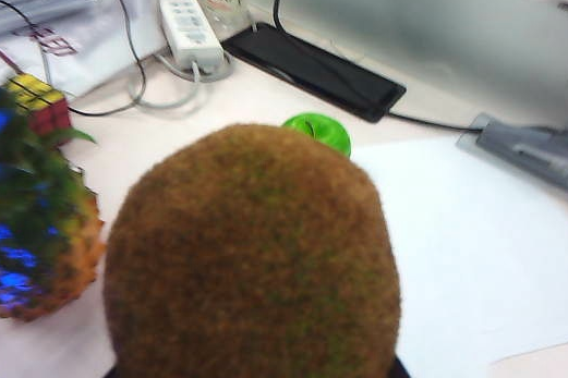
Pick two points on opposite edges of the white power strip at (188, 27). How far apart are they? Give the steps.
Real size ≈ 6.0 cm
Opposite edges: (165, 36), (208, 21)
Size in pixels = √((208 - 165)² + (36 - 21)²) = 46 px
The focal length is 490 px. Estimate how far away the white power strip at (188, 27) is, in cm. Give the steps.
Distance from the camera = focal length × real size / size in pixels = 490 × 6.0 / 46 = 63.9 cm
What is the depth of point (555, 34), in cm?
60.1
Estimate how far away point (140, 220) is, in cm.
8.0
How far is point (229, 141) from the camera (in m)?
0.087
